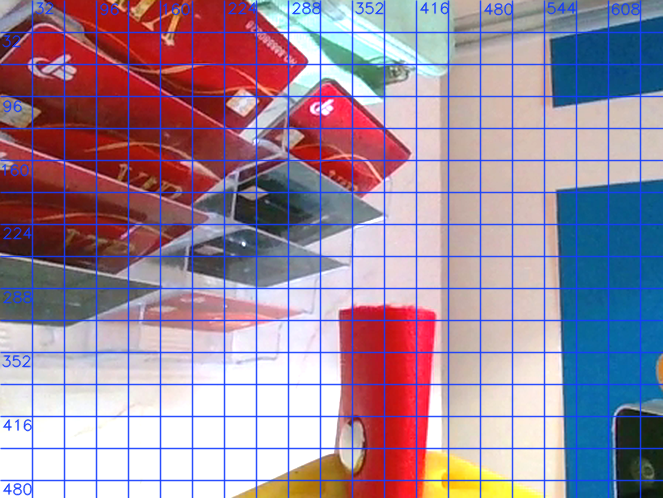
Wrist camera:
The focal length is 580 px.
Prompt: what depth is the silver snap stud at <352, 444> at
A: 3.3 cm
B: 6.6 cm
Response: B

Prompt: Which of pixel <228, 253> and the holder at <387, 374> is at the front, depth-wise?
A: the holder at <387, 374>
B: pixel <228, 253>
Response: A

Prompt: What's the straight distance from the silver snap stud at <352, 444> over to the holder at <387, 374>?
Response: 1.0 cm

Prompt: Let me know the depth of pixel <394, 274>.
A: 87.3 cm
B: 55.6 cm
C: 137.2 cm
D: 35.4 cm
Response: B

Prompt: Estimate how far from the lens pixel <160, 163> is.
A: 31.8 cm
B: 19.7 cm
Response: B

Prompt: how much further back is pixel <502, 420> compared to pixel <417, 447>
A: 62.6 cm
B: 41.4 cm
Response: A

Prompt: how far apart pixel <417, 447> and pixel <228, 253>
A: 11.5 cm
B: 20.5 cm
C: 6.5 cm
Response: B

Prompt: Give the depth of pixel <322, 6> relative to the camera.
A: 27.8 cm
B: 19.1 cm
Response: A

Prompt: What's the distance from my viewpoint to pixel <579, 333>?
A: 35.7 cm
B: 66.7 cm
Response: B

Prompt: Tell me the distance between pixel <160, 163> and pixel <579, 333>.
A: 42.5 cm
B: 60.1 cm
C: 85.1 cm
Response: B

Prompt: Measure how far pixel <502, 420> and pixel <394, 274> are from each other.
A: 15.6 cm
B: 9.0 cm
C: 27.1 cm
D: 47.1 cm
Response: C

